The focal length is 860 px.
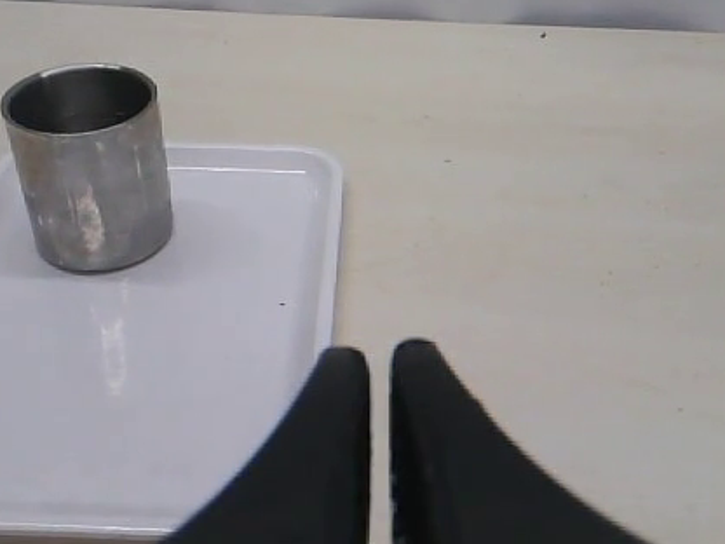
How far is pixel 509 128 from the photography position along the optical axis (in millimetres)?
566

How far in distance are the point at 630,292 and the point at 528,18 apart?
35.0 centimetres

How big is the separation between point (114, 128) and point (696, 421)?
28.4cm

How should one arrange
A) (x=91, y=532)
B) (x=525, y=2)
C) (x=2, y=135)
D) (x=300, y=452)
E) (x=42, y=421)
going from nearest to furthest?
(x=300, y=452)
(x=91, y=532)
(x=42, y=421)
(x=2, y=135)
(x=525, y=2)

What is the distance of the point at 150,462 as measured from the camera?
1.122 feet

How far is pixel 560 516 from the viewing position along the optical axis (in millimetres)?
76

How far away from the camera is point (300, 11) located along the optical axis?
0.71 m

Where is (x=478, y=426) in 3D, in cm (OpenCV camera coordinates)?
(1.2, 1.6, 9.3)

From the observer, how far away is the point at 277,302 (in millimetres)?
418

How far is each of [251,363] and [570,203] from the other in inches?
8.64

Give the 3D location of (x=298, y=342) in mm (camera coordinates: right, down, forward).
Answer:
(-29, 32, 397)

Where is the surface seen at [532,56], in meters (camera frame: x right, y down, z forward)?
(0.132, -0.167, 0.659)

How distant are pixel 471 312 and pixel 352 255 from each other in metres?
0.07

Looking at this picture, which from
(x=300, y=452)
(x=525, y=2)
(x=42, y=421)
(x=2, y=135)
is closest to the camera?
(x=300, y=452)

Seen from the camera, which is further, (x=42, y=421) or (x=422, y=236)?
(x=422, y=236)

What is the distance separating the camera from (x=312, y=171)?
50.7cm

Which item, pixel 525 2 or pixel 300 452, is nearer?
pixel 300 452

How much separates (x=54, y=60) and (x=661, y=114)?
17.04 inches

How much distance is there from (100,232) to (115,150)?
45 mm

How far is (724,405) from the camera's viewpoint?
382 millimetres

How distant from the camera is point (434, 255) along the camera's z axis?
0.45m

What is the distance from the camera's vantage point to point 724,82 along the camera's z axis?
0.64 m
